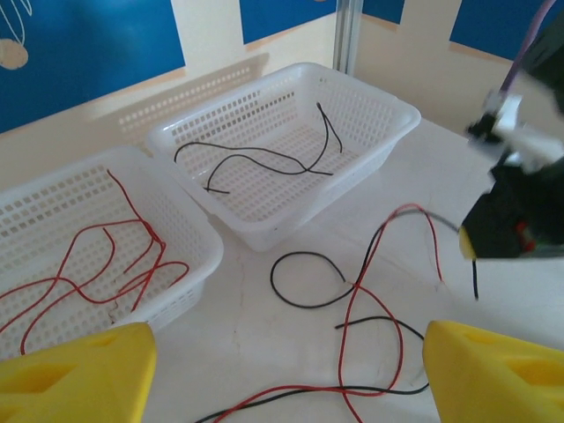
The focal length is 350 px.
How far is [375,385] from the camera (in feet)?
1.180

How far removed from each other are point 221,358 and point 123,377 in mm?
329

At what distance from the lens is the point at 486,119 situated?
0.944 feet

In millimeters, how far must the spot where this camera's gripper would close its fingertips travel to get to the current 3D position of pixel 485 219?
235

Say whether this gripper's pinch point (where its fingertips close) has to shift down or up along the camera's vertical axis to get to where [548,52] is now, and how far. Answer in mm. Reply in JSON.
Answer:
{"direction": "up", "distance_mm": 123}

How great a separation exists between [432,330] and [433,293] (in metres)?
0.380

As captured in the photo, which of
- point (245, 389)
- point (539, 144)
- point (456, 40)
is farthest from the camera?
point (456, 40)

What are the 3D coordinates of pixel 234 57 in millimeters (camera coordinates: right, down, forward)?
(-89, -288, 648)

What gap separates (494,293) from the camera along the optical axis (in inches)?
16.82

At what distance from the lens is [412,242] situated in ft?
1.587

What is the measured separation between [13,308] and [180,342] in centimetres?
21.5

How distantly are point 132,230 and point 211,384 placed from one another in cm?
25.1

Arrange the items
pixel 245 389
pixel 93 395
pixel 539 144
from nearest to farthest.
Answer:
pixel 93 395 → pixel 539 144 → pixel 245 389

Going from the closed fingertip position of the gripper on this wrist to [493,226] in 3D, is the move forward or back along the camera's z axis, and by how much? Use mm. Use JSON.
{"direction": "forward", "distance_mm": 166}

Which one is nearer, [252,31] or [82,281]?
[82,281]

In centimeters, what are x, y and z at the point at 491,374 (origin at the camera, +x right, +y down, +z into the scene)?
(3.9, 3.1, 6.4)

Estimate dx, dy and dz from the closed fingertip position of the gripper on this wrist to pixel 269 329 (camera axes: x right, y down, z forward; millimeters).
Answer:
(-17, 103, 310)

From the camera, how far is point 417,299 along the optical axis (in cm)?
42.6

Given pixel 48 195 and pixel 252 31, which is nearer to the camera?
pixel 48 195

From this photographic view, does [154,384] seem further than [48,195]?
No

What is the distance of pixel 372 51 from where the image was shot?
2.561 ft

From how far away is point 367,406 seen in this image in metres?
0.346

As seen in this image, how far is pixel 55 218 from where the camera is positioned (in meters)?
0.459

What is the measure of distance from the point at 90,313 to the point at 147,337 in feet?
1.270

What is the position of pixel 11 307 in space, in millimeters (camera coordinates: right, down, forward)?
(-331, 119, 420)

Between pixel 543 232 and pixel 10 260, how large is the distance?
1.870ft

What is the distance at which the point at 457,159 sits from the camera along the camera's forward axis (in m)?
0.605
